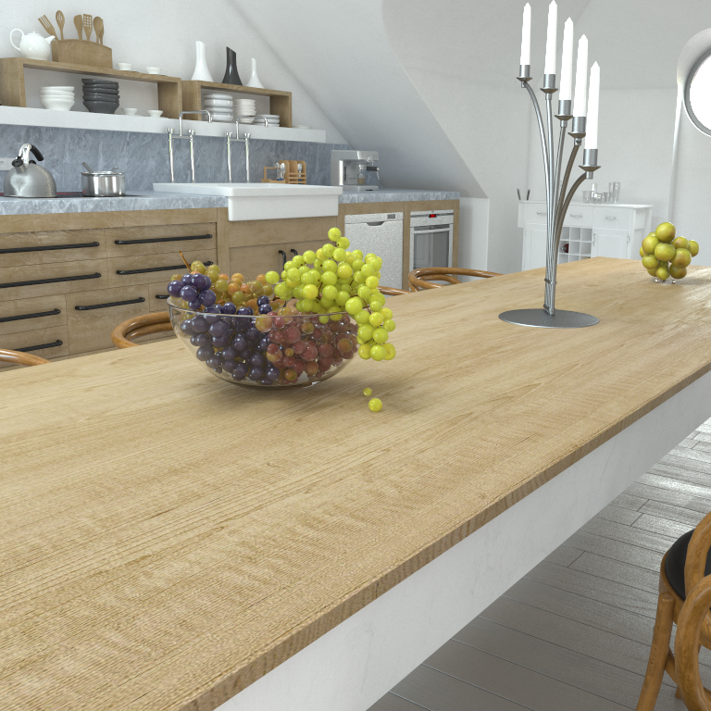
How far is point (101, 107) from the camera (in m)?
4.982
